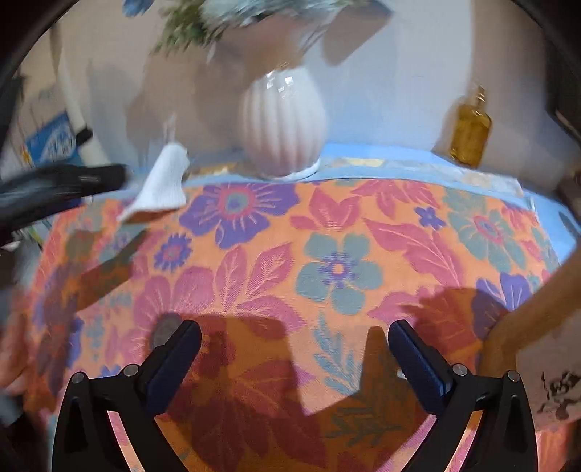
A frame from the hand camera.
Prompt: Find the depth of point (455, 271).
Response: 13.8 cm

Prompt: What's the distance to point (433, 128) from the camera position?
Response: 24.7 cm

Prompt: From the viewpoint of this shot, is point (141, 297) under 8 cm away? Write 1 for yes and 0 for no.
Response: 0

Prompt: Point (106, 260) and point (447, 138): which is further from the camera?
Response: point (447, 138)

Prompt: Distance from camera: which is greater, point (381, 362) or point (178, 182)?
Response: point (178, 182)

